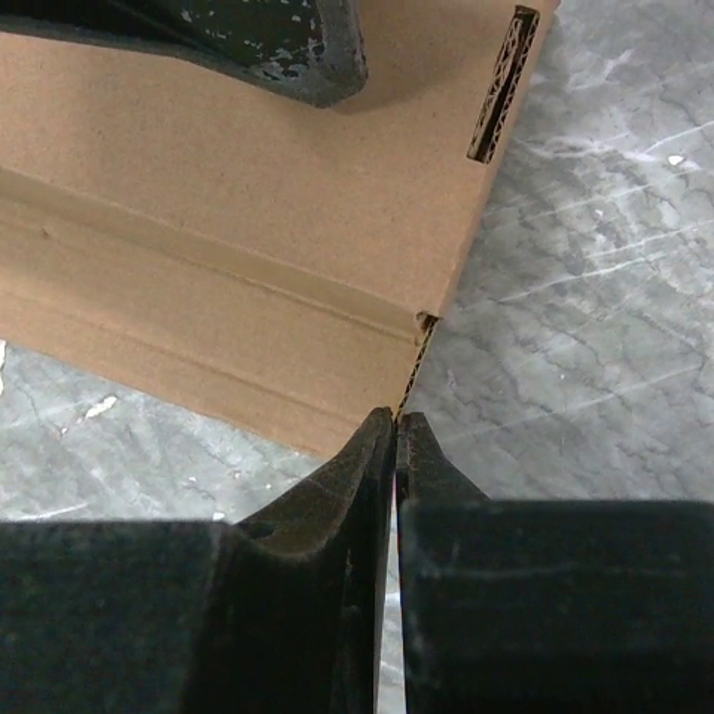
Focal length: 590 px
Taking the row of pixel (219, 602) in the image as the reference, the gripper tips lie above it.
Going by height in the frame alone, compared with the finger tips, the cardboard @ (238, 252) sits higher.
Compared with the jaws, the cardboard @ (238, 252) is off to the left.
